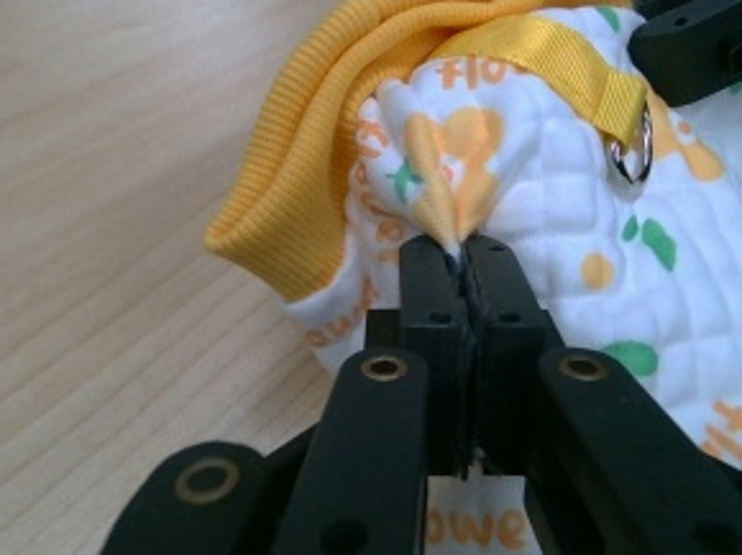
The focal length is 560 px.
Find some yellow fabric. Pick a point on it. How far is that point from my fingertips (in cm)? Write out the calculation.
Where the fingertips would meet: pixel (441, 285), depth ≈ 11.4 cm
Yellow fabric: pixel (523, 39), depth ≈ 10.0 cm
Ahead = object depth - fingertip depth = 10.0 - 11.4 = -1.4 cm
Right of the fingertips ≈ 1.4 cm
Down from the fingertips ≈ -4.5 cm
Straight-line distance = √(ahead² + right² + down²) = √((-1.4)² + 1.4² + (-4.5)²) = 4.9 cm
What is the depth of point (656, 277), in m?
0.10
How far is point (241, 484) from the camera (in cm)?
5.6
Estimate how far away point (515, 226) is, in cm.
9.6
